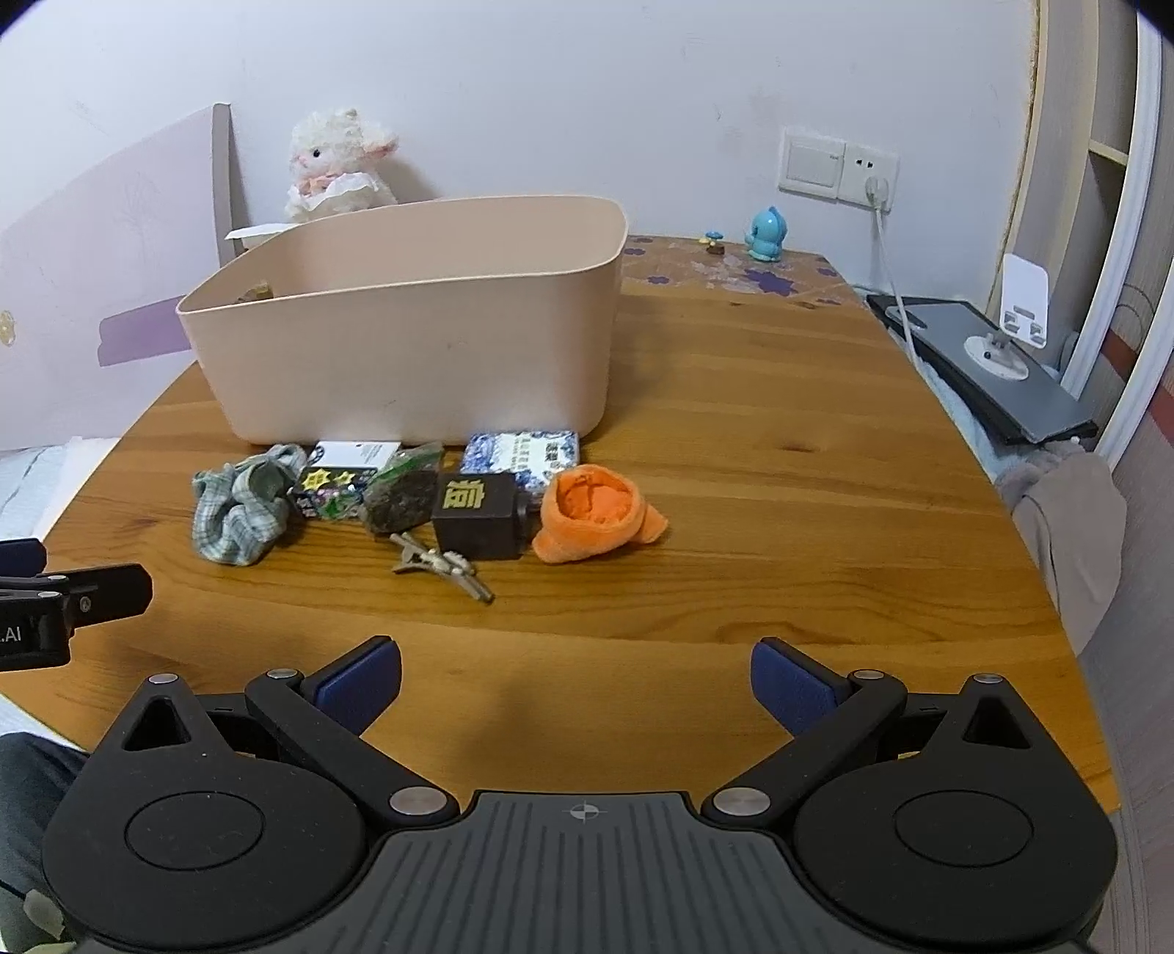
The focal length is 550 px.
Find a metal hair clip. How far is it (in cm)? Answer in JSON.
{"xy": [441, 565], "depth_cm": 24.0}
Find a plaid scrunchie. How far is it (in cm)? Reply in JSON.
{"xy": [238, 505], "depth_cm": 25.2}
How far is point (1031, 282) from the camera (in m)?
0.425
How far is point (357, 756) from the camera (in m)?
0.065
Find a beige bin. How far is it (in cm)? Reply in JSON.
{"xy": [412, 346], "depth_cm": 25.8}
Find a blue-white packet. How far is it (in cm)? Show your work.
Position in the image: (524, 454)
Opposite edges: (459, 467), (577, 465)
Span in the image = sqrt((577 - 459)^2 + (467 - 465)^2) = 118 px
Actual span ≈ 6.1 cm
Distance from the camera = focal length * actual span / span in the image = 550 * 6.1 / 118 = 28.4 cm
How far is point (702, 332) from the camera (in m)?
0.436
